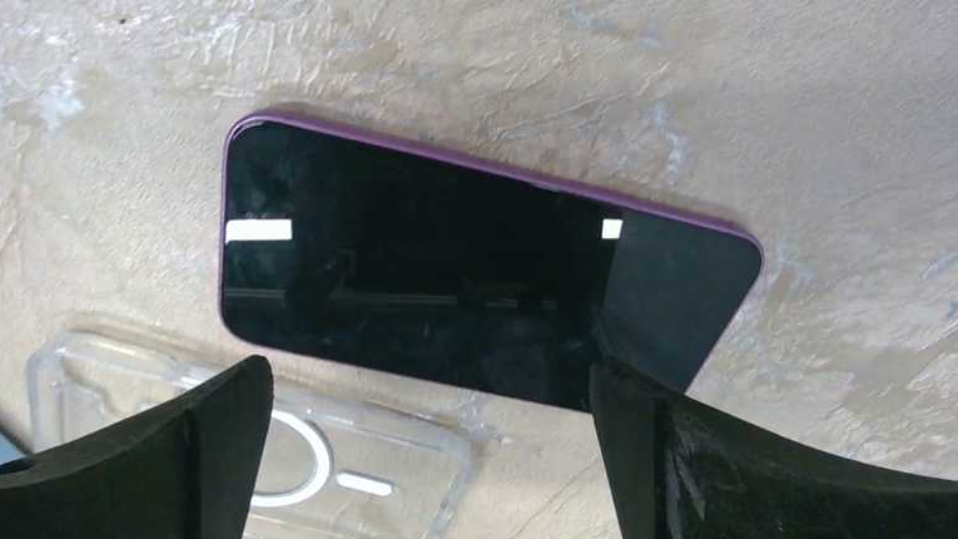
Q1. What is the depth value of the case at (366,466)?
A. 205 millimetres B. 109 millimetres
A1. A

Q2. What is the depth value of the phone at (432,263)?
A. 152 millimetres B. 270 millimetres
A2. A

